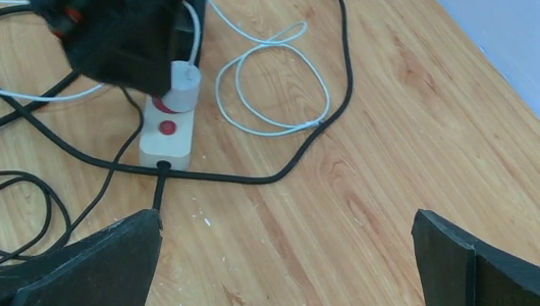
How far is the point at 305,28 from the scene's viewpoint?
23.04 inches

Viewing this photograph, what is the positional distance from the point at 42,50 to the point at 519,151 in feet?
1.888

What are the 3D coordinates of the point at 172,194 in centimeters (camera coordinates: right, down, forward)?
(-9.0, 3.9, 41.7)

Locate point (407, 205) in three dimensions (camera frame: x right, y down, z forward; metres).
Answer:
(0.149, 0.057, 0.466)

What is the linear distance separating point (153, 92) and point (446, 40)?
1.603ft

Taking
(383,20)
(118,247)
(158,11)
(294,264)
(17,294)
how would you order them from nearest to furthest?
(17,294) → (118,247) → (158,11) → (294,264) → (383,20)

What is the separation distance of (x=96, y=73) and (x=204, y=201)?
17.8 centimetres

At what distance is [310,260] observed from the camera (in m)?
0.408

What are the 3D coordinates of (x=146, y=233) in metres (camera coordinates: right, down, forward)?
(-0.039, 0.025, 0.140)

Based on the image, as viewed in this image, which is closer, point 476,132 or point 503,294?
point 503,294

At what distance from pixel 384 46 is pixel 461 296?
0.544 meters

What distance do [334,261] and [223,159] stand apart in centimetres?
14.9

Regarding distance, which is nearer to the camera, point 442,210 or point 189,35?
point 189,35

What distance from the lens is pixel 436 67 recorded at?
23.67 inches

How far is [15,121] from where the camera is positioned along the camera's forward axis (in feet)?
1.386

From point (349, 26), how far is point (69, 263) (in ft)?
1.873

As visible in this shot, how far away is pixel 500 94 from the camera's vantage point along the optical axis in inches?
23.72

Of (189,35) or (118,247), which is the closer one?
(118,247)

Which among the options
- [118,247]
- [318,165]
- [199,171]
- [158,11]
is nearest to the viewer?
[118,247]

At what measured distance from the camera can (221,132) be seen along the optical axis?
466 mm

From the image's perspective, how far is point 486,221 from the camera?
0.476 metres

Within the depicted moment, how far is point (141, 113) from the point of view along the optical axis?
1.464 ft

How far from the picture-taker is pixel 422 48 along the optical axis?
618mm
